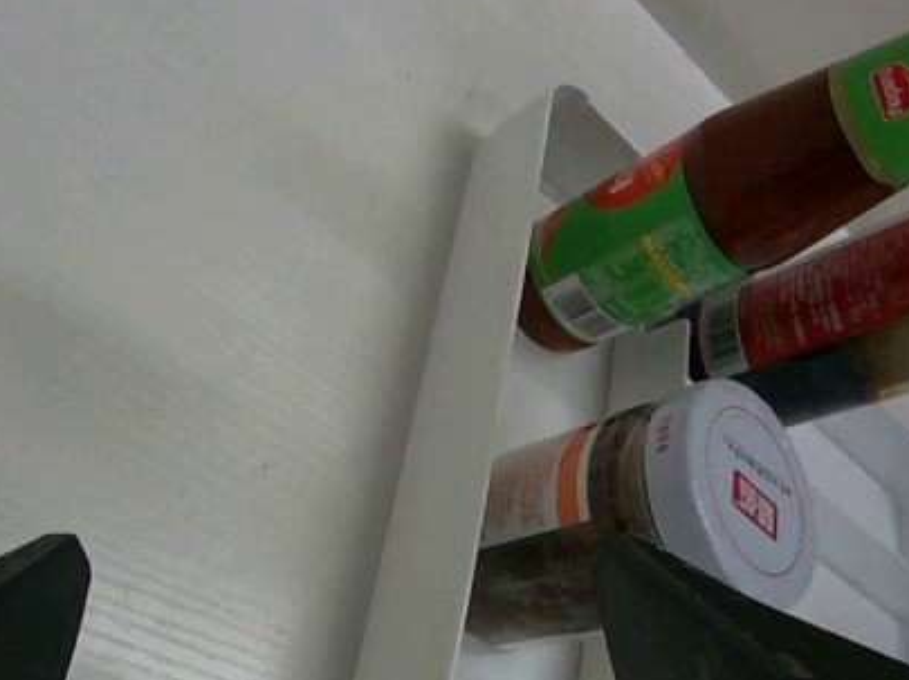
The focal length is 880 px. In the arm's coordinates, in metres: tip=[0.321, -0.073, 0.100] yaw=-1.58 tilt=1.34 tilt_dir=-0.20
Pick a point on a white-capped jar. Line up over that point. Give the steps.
White-capped jar: at (699, 472)
Going straight down, the gripper lands at: (124, 633)
Offset right in the picture ≈ 0.097 m
Offset up in the picture ≈ 0.034 m
Picture right, in the arm's axes = (cos(yaw), sin(yaw)) = (cos(-1.58), sin(-1.58)) = (-0.009, -1.000)
Picture up, in the arm's axes = (-sin(yaw), cos(yaw)) = (1.000, -0.009)
Move = offset right × picture right + offset up × picture up = 0.097 × (-0.009, -1.000) + 0.034 × (1.000, -0.009) = (0.033, -0.097) m
Goal = tip + move = (0.321, -0.073) + (0.033, -0.097) = (0.354, -0.170) m
Distance to move = √(0.033² + (-0.097)²) = 0.102 m
Already lined up (within 0.02 m)? 0.102 ≥ 0.02, so no
